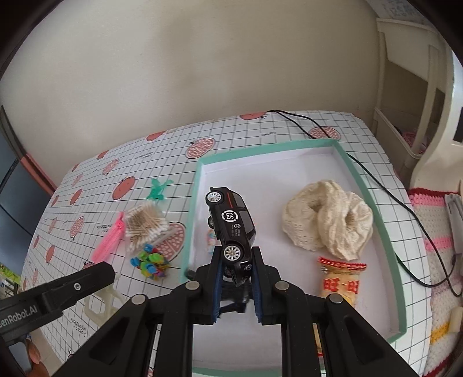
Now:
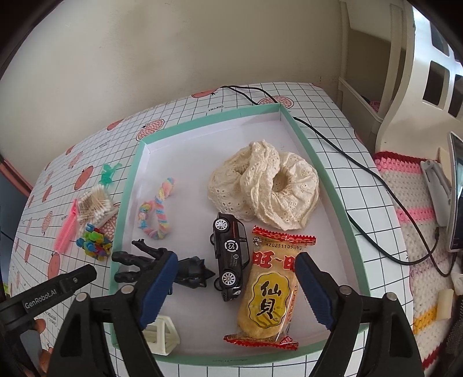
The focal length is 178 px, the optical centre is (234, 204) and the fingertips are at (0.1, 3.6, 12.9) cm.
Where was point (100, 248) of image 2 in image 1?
[159, 269]
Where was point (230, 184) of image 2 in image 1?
[306, 219]
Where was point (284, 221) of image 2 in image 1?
[347, 252]
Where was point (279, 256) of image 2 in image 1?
[343, 281]
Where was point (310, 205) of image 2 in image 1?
[365, 239]
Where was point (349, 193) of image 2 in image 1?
[390, 227]
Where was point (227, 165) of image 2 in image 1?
[298, 199]
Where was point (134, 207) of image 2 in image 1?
[196, 230]
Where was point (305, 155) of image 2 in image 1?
[359, 192]
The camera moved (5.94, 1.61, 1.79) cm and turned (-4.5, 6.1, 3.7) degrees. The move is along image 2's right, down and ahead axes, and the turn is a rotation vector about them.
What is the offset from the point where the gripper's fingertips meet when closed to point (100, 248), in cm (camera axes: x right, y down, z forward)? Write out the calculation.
In image 1: (159, 269)
Lens distortion: too large to triangulate
Depth by eye ≈ 16.9 cm
Right of the camera ≈ -16.6 cm
Down from the camera ≈ 5.4 cm
Offset = (right, down, depth) - fingertips = (-16.6, 5.4, 16.9) - (0.1, 3.6, 12.9) = (-16.7, 1.8, 4.0) cm
Between the fingers? no
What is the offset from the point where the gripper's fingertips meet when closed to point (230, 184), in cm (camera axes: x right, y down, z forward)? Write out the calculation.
In image 1: (306, 219)
Lens distortion: too large to triangulate
Depth by eye ≈ 16.2 cm
Right of the camera = (x - centre x) * depth / focal length = (230 - 234) * 16.2 / 178 = -0.4 cm
Down from the camera = (y - centre y) * depth / focal length = (184 - 204) * 16.2 / 178 = -1.8 cm
Offset = (right, down, depth) - fingertips = (-0.4, -1.8, 16.2) - (0.1, 3.6, 12.9) = (-0.5, -5.4, 3.3) cm
Between the fingers? no
